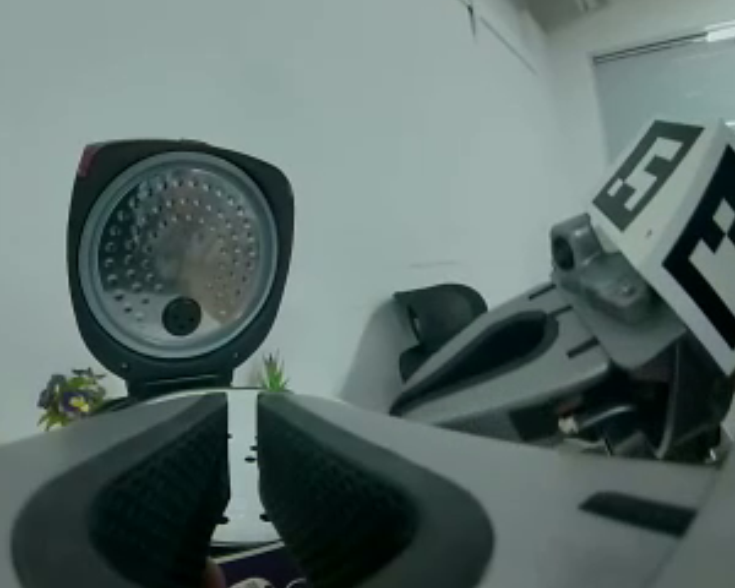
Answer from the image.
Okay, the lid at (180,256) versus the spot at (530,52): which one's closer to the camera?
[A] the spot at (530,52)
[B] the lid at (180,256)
[B] the lid at (180,256)
